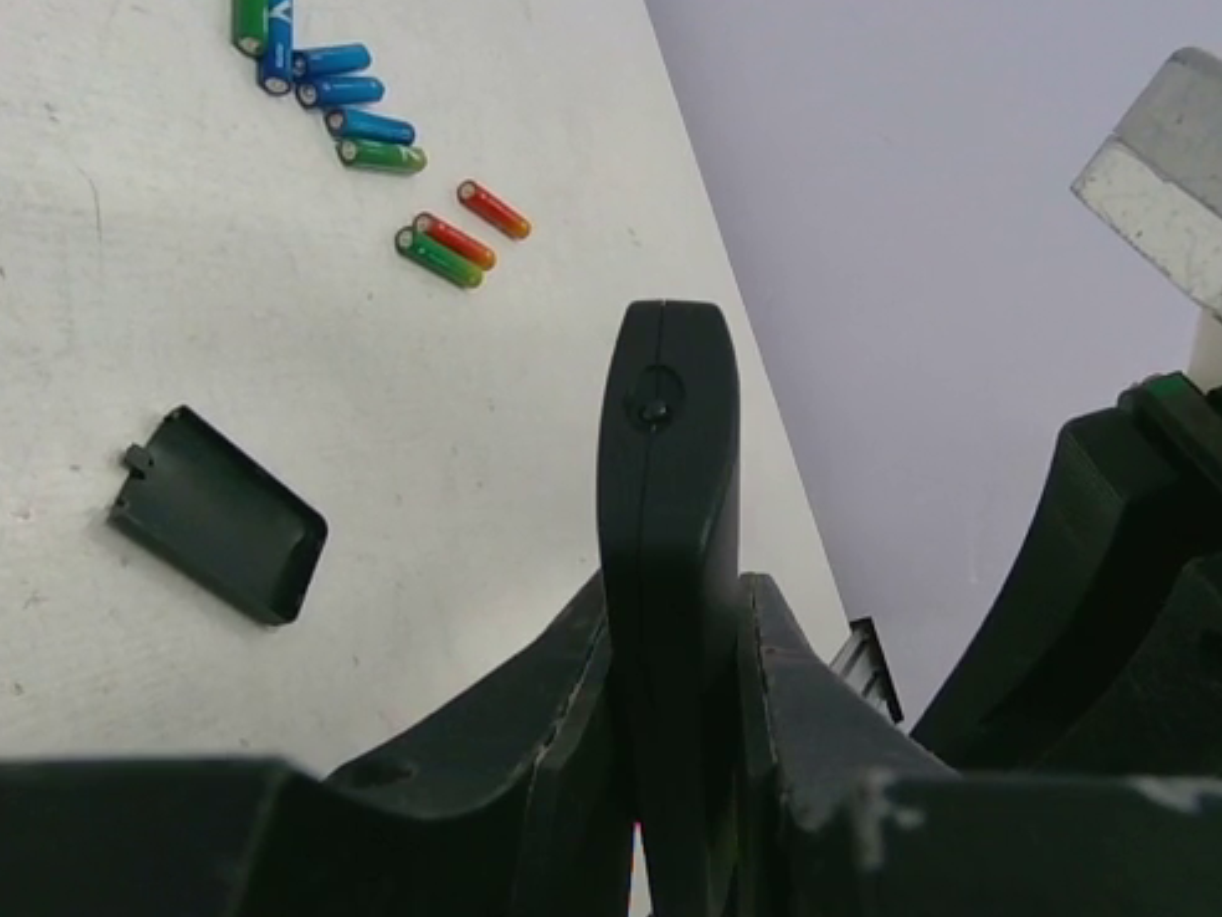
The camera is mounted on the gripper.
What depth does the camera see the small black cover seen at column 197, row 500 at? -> 25.8 centimetres
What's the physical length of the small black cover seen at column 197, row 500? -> 6.0 centimetres
